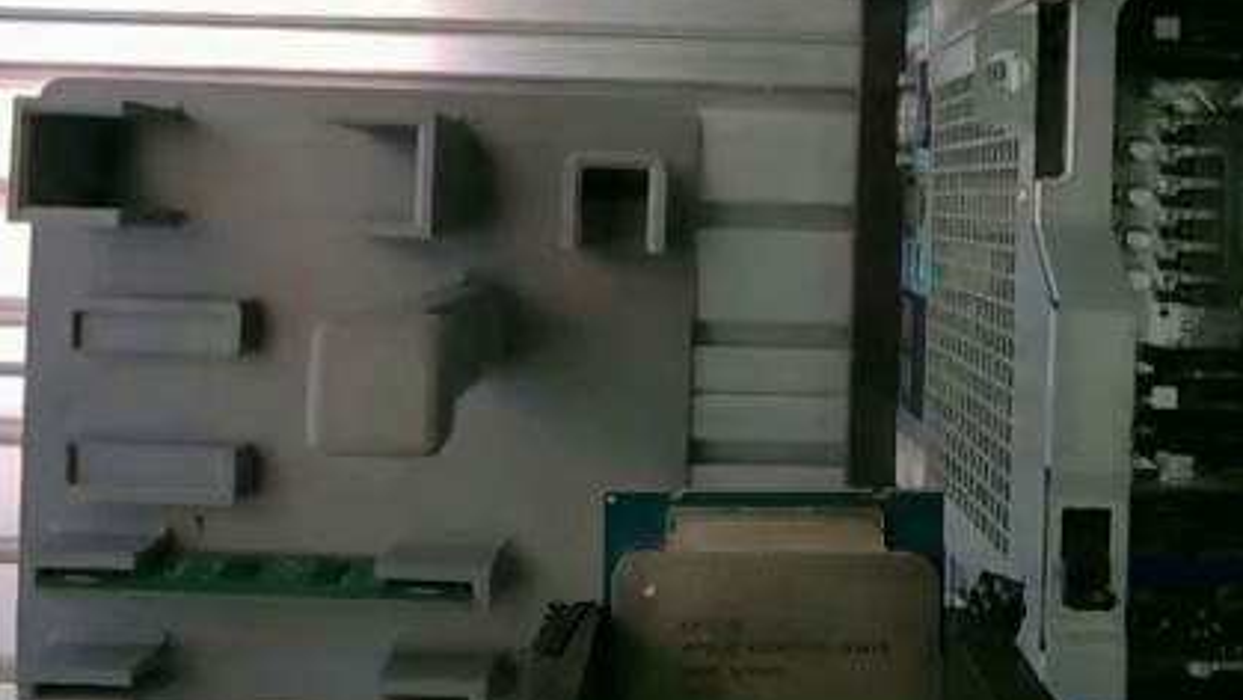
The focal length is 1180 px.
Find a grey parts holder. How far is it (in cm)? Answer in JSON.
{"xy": [339, 401], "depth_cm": 24.8}
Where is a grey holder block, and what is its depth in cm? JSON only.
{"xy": [609, 194], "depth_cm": 37.4}
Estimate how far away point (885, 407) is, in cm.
37.7
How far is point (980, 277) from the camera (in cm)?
28.4
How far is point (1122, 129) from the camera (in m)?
0.38
